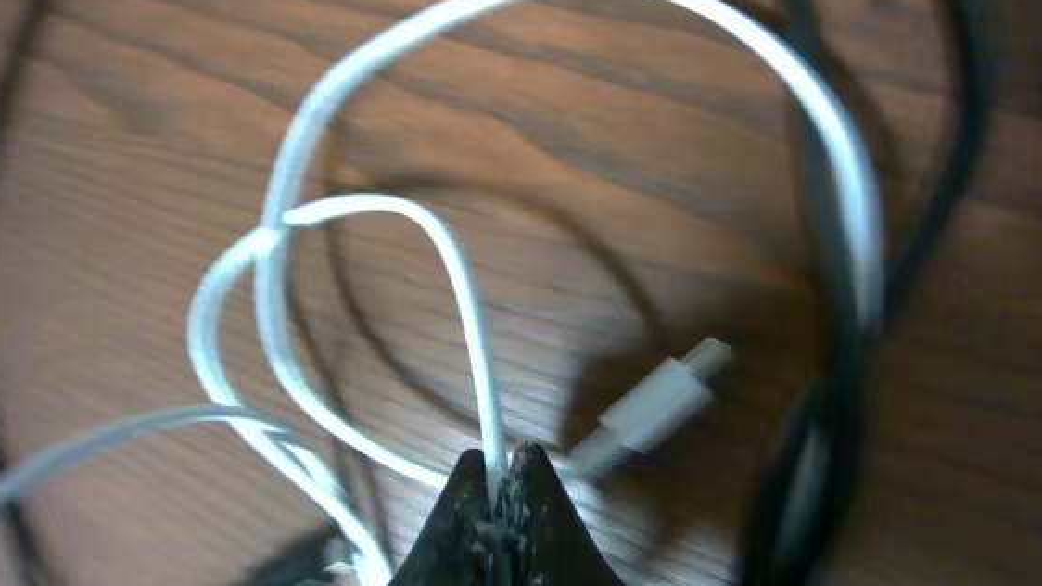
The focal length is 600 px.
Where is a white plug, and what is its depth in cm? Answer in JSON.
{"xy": [672, 395], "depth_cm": 10.8}
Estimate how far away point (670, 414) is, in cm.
10.8
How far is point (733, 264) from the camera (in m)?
0.10
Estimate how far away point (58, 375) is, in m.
0.18
